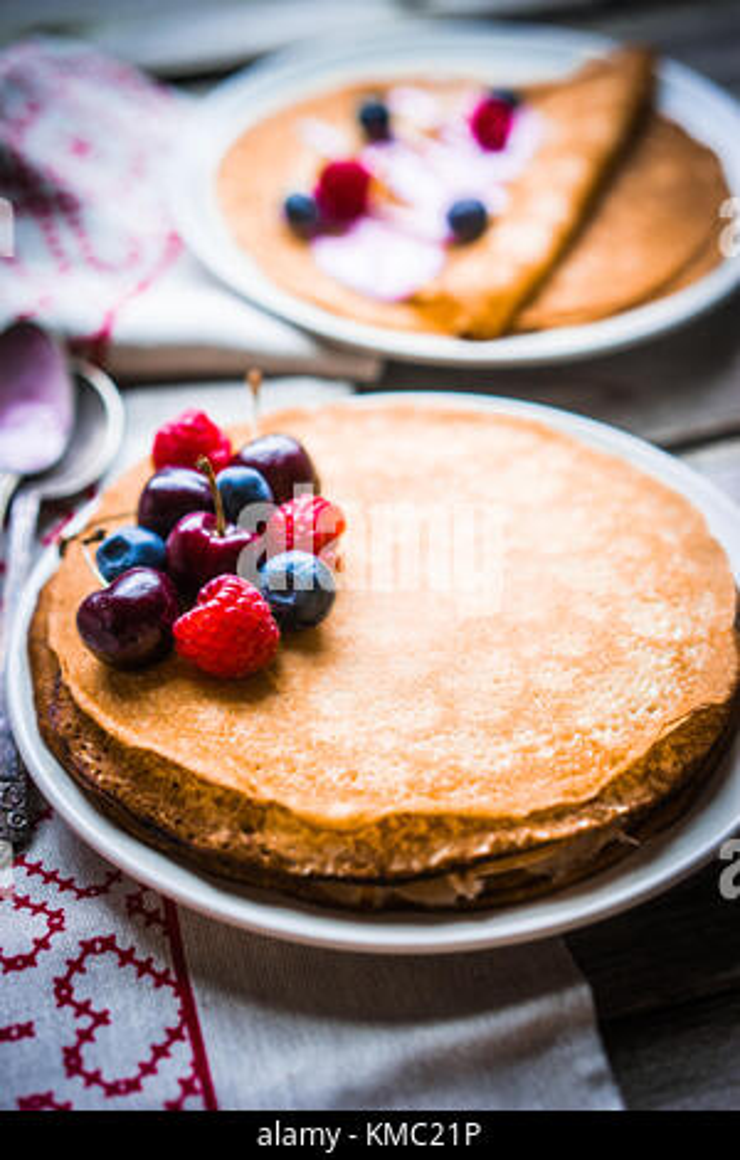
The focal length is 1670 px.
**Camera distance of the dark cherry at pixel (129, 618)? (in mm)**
351 mm.

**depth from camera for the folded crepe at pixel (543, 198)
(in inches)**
20.6 in.

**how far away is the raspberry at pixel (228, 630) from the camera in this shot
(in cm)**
34.9 cm.

